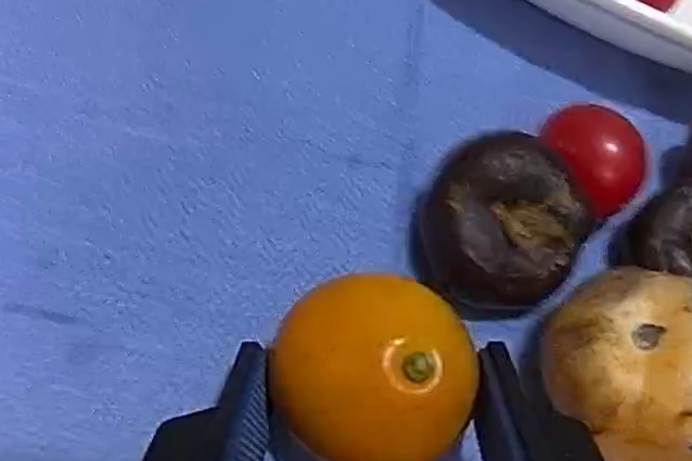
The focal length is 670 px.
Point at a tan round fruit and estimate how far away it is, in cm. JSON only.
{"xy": [641, 357], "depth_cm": 12.3}
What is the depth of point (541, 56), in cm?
21.7
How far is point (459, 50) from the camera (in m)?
0.209
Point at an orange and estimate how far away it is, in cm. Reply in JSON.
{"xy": [374, 374], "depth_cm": 10.2}
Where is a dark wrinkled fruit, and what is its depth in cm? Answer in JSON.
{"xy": [503, 219], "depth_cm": 14.6}
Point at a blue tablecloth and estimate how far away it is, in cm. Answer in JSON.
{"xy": [54, 157], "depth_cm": 15.4}
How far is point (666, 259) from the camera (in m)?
0.154
